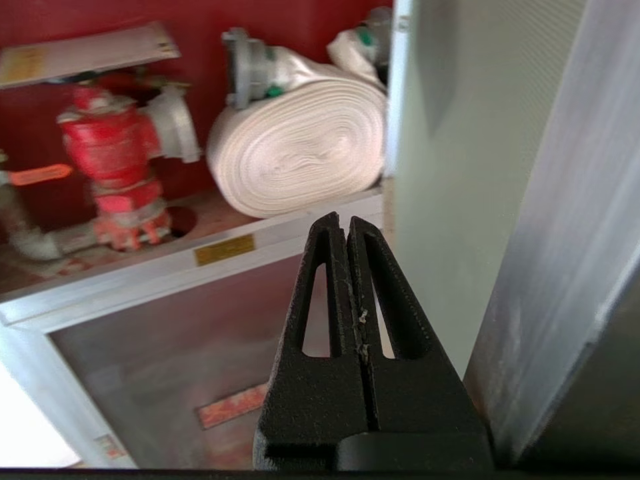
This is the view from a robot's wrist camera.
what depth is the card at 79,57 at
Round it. 48cm
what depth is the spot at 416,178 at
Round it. 62cm
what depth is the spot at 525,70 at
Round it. 38cm
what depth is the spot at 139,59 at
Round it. 47cm
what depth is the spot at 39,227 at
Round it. 64cm
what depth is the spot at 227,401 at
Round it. 90cm
